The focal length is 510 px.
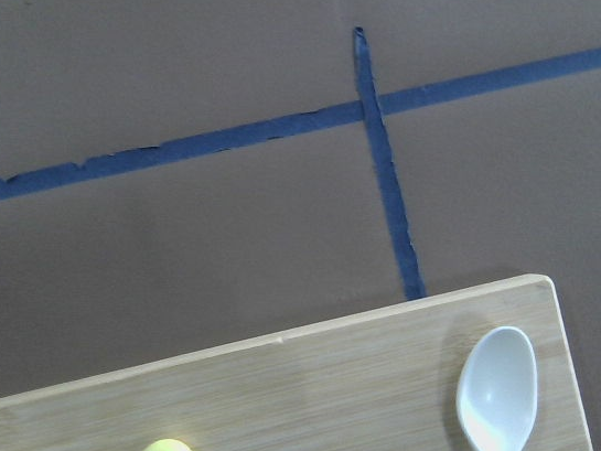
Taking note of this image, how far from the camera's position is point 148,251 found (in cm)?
22.9

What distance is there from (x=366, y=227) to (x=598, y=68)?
13.7cm

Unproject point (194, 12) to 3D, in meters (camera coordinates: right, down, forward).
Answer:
(-0.049, -0.099, 0.240)

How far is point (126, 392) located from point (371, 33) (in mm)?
192

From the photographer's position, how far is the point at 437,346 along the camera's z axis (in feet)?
0.705

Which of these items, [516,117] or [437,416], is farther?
[516,117]

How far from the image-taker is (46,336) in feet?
0.732

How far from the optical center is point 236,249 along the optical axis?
0.757 feet

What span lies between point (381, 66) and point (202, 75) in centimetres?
8.3

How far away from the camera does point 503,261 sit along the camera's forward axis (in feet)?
0.774

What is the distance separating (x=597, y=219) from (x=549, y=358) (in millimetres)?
72

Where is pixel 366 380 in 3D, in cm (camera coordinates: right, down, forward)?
(2.8, 6.5, 21.2)

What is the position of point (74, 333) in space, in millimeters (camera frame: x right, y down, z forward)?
(-99, 47, 224)

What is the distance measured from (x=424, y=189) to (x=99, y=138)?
0.490 feet

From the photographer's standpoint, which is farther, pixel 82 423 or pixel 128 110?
pixel 128 110

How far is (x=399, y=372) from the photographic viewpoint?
0.700 ft

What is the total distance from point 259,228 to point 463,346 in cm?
10.2

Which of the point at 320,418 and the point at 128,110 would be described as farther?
the point at 128,110

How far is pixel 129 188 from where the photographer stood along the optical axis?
0.758 feet

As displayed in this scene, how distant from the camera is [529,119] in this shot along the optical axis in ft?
0.797

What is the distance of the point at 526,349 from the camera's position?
20.5 cm
